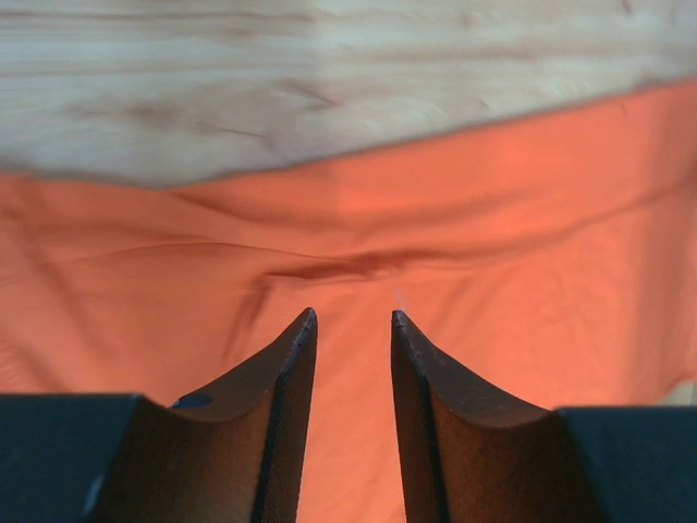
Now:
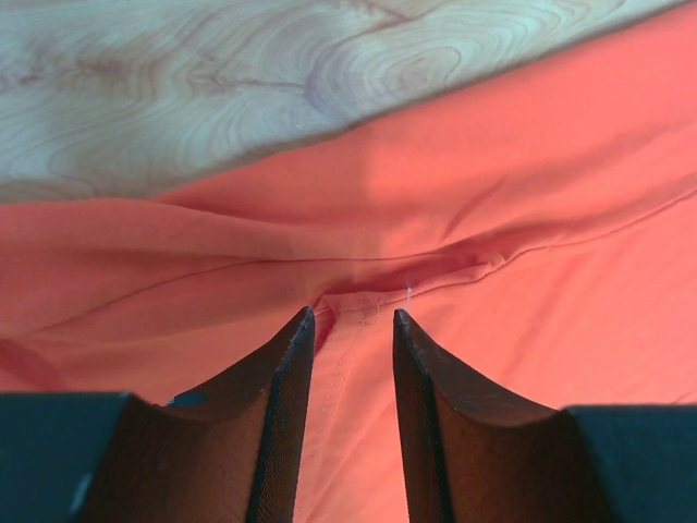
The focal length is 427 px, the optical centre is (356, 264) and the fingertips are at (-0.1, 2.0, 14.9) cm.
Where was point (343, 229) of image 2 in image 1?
[282, 231]
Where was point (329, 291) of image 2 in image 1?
[267, 272]
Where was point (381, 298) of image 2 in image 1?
[305, 284]
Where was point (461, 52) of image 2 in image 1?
[369, 128]
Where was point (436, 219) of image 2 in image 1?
[346, 234]
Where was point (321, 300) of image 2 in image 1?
[263, 278]
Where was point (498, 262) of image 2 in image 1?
[393, 271]
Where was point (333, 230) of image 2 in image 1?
[273, 230]
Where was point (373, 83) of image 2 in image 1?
[309, 140]
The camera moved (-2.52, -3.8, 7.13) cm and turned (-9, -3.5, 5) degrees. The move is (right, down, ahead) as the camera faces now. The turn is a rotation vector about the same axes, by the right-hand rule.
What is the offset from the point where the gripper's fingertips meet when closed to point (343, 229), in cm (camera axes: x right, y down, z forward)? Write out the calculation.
Same point in image 1: (282, 231)
Lens distortion: small
Without the rotation = (282, 231) rotated by (9, 3.5, -5) degrees = (302, 168)
Parallax in y = 168 − 229 = -61 px
Pixels from centre = 168 − 264 = -96 px
Depth = (focal length × move down − pixels from centre × move ahead) / parallax = (427 × (-3.8) − (-96) × 7.13) / (-61) = (-1622.6 − (-684.48)) / (-61) = -938.12 / (-61) = 15.4 cm
Right of the camera = (x − centre x) × depth / focal length = (343 − 356) × 15.4 / 427 = -0.5 cm
Down from the camera = (y − centre y) × depth / focal length = (229 − 264) × 15.4 / 427 = -1.3 cm
Offset = (right, down, depth) − fingertips = (-0.5, -1.3, 15.4) − (-0.1, 2.0, 14.9) = (-0.4, -3.3, 0.5) cm
Would the fingertips close on that exact spot? no
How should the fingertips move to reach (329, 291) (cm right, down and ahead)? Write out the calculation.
Same point in image 1: (267, 272)
Lens distortion: small
Without the rotation = (267, 272) rotated by (9, 3.5, -5) degrees = (291, 212)
Parallax in y = 212 − 291 = -79 px
Pixels from centre = 212 − 264 = -52 px
Depth = (focal length × move down − pixels from centre × move ahead) / parallax = (427 × (-3.8) − (-52) × 7.13) / (-79) = (-1622.6 − (-370.76)) / (-79) = -1251.84 / (-79) = 15.8 cm
Right of the camera = (x − centre x) × depth / focal length = (329 − 356) × 15.8 / 427 = -1.0 cm
Down from the camera = (y − centre y) × depth / focal length = (291 − 264) × 15.8 / 427 = 1.0 cm
Offset = (right, down, depth) − fingertips = (-1.0, 1.0, 15.8) − (-0.1, 2.0, 14.9) = (-0.9, -1.0, 0.9) cm
Would the fingertips close on that exact spot? maybe
